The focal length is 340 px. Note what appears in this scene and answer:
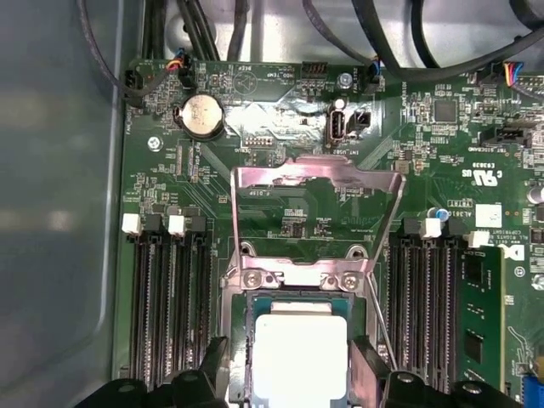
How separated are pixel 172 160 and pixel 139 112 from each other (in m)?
0.030

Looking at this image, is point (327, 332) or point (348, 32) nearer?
point (327, 332)

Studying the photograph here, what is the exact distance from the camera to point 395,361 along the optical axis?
0.163 meters

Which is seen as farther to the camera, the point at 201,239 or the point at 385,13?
the point at 385,13

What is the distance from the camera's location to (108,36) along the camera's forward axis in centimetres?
15.7

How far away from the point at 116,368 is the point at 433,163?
0.189 metres

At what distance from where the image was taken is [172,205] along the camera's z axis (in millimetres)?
169

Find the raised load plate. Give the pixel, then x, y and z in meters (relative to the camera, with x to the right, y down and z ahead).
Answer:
(314, 182), at (0.022, -0.013, 0.170)

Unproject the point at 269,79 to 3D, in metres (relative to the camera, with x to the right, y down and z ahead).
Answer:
(-0.001, -0.066, 0.173)

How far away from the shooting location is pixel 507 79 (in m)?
0.156

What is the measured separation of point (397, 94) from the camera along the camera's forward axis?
0.173 meters

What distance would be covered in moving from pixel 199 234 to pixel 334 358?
84mm

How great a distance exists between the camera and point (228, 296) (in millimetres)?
165

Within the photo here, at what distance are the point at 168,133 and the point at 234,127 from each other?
0.109ft

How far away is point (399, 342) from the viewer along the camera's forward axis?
16.4cm

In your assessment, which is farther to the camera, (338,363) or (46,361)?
(338,363)

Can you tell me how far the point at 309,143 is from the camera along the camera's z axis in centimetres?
17.1

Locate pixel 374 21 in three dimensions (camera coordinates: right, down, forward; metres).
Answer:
(0.040, -0.071, 0.128)
